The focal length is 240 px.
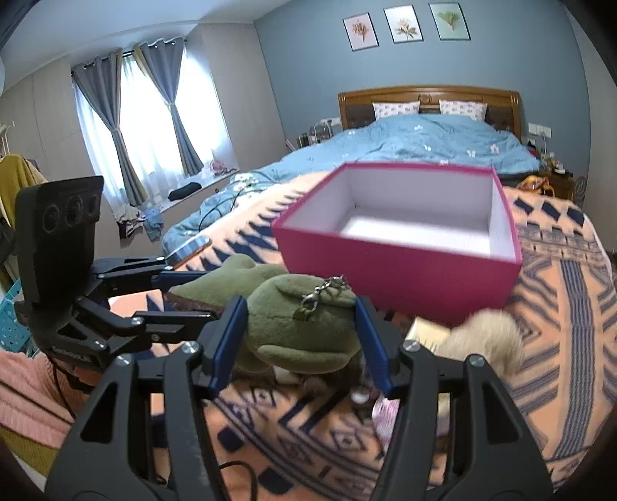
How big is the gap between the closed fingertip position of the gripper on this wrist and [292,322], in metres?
0.025

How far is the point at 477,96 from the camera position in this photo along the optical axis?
122.2 cm

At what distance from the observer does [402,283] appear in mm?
228

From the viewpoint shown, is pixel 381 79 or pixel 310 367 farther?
pixel 381 79

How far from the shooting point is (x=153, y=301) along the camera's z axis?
0.389m

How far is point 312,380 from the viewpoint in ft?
0.595

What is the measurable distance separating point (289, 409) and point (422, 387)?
19.3 cm

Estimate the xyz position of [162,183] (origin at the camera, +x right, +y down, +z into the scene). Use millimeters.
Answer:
(-1469, -626, 2210)

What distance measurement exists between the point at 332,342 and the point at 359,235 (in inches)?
12.90

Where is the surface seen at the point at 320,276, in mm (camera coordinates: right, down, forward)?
(28, 45, 303)

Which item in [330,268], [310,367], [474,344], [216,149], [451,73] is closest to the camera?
[310,367]

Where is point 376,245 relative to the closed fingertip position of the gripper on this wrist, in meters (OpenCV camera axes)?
(0.073, -0.033, 0.091)

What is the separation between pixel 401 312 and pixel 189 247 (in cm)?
48.0

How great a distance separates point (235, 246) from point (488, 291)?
451 millimetres

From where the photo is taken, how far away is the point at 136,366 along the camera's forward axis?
0.061 metres

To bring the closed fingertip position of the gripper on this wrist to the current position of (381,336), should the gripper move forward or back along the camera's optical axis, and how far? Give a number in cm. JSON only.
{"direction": "back", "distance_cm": 4.7}

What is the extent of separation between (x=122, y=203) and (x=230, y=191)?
158.4cm

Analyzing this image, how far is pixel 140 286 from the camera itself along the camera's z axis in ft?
0.531

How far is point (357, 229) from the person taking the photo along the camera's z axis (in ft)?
1.408

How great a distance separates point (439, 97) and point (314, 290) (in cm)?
216.9

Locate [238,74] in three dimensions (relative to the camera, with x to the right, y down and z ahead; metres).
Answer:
(-0.686, -1.895, 2.142)

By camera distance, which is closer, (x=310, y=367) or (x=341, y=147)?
(x=310, y=367)

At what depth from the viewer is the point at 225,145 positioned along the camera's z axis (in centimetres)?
238.4

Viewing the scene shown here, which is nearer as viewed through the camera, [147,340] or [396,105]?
[147,340]

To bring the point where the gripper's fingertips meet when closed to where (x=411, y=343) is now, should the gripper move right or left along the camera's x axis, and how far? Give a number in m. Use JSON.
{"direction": "right", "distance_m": 0.041}

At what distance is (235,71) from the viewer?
2100 mm

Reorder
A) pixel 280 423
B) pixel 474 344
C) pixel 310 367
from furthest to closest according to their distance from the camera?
pixel 280 423 → pixel 474 344 → pixel 310 367
